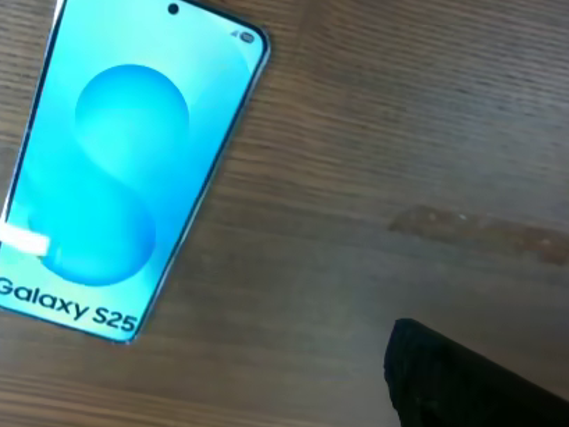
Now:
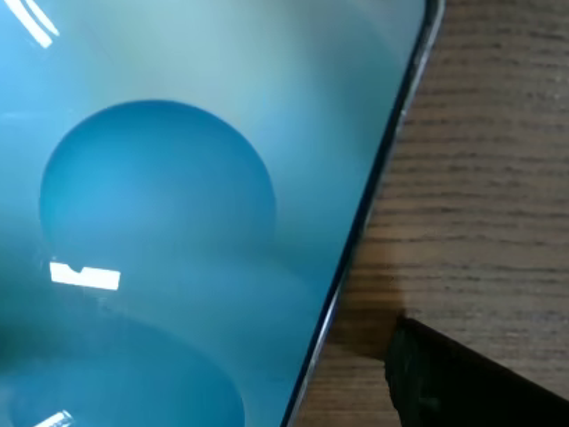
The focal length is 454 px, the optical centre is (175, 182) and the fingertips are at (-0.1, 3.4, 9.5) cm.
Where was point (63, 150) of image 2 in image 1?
[95, 80]
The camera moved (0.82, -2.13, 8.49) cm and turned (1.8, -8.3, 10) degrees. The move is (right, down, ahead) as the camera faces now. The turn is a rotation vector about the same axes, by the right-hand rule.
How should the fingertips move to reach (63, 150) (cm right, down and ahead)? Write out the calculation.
Match in image 1: (95, 80)
Lens distortion: small
With the camera's turn undone = (95, 80) rotated by (-1.8, 8.3, -10) degrees = (147, 106)
Shift in x = 147 - 63 = 84 px
Pixels from centre = 147 - 175 = -28 px
Depth = (focal length · move right - pixels from centre · move ahead) / shift = (454 · 0.82 - (-28) · 8.49) / 84 = (372.28 - (-237.72)) / 84 = 610 / 84 = 7.3 cm
Right of the camera = (x - centre x) · depth / focal length = (63 - 175) · 7.3 / 454 = -1.8 cm
Down from the camera = (y - centre y) · depth / focal length = (150 - 182) · 7.3 / 454 = -0.5 cm
Offset = (right, down, depth) - fingertips = (-1.8, -0.5, 7.3) - (-0.1, 3.4, 9.5) = (-1.7, -3.9, -2.2) cm
If I closed now, would that point be between the fingertips? no
